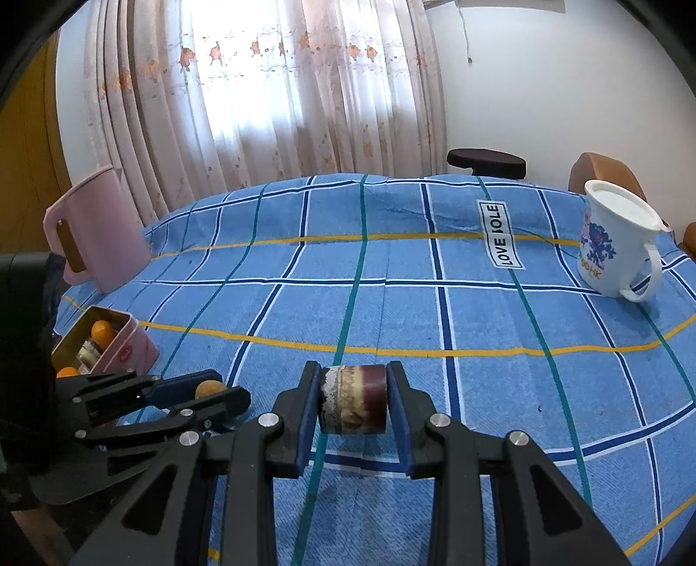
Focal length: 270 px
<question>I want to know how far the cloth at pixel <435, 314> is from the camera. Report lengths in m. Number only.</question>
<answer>0.200</answer>
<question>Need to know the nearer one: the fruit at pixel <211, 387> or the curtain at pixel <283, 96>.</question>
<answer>fruit</answer>
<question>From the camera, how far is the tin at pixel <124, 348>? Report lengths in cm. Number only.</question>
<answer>16.6</answer>
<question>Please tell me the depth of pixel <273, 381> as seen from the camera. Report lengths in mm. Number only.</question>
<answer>171</answer>
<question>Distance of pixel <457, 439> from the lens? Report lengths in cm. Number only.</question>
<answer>6.7</answer>
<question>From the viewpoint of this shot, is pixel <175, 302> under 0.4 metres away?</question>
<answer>Yes.</answer>
